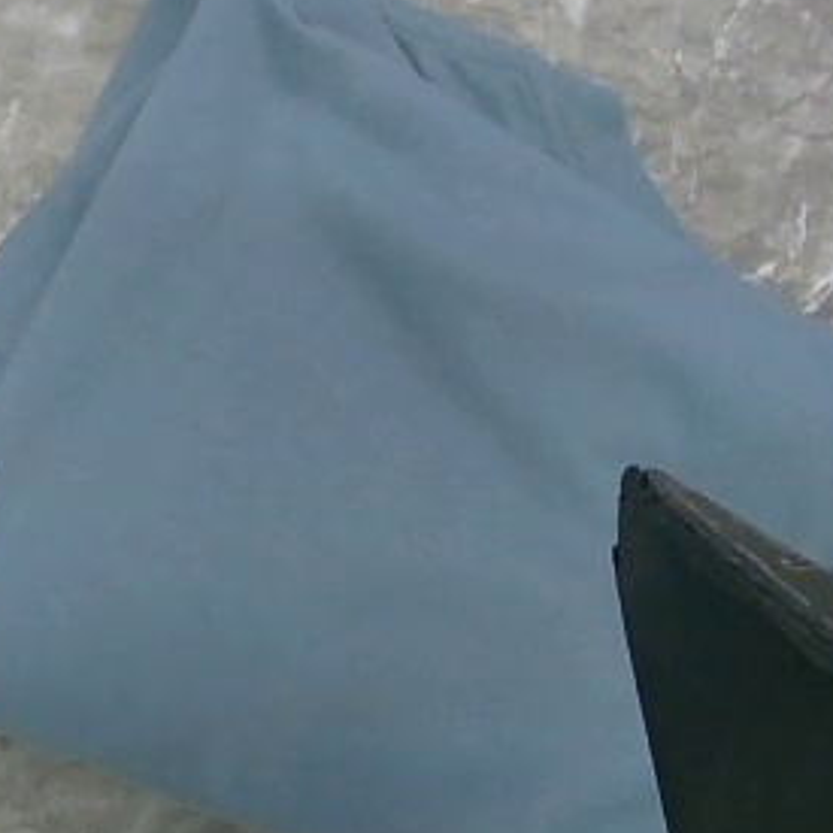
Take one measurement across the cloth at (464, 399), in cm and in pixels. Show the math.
Physical size ≈ 23.9 cm
Edges: (222, 814), (626, 124)
Size in pixels = √((626 - 222)² + (814 - 124)²) = 800 px
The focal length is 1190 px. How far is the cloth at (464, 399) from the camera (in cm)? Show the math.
Depth = focal length · physical size / size in pixels = 1190 · 23.9 / 800 = 35.6 cm
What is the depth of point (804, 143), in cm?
40.0
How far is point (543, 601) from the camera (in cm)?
34.4
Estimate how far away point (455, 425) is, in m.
0.343
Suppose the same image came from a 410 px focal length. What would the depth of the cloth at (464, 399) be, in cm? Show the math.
Depth = focal length · physical size / size in pixels = 410 · 23.9 / 800 = 12.2 cm
